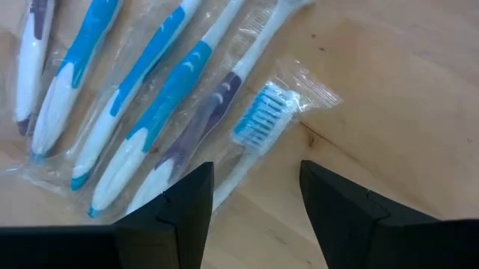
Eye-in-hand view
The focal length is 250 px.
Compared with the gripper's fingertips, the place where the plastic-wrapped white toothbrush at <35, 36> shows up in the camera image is higher.
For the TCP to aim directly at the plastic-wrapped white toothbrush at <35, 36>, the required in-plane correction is 119 millimetres left and 59 millimetres up.
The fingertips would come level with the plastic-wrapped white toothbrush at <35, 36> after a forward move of 43 millimetres.
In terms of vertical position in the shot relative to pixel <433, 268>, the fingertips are further up.
